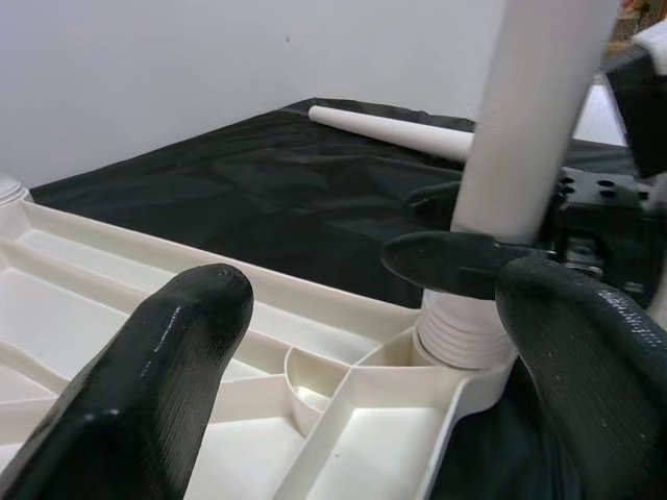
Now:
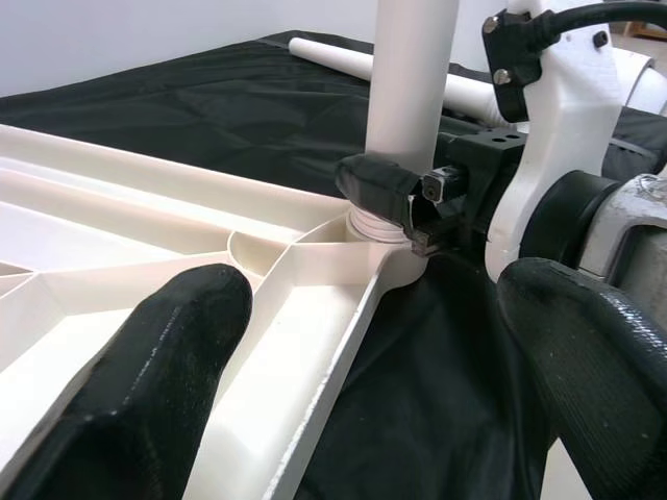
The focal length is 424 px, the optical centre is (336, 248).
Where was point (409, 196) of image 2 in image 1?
moved
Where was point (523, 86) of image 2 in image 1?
moved
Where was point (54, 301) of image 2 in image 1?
hidden
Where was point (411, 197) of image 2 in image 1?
moved
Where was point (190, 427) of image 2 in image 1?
on the gripper
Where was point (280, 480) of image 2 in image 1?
out of view
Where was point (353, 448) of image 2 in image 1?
out of view
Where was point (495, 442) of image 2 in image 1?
out of view
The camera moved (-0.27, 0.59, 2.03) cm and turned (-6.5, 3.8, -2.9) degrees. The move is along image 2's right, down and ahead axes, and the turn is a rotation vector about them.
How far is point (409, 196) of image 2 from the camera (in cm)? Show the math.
Same point in image 1: it moved, so can't triangulate
Depth by eye ~ 17.5 cm
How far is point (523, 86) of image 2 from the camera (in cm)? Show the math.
Same point in image 1: it moved, so can't triangulate
Depth by eye ~ 15.2 cm
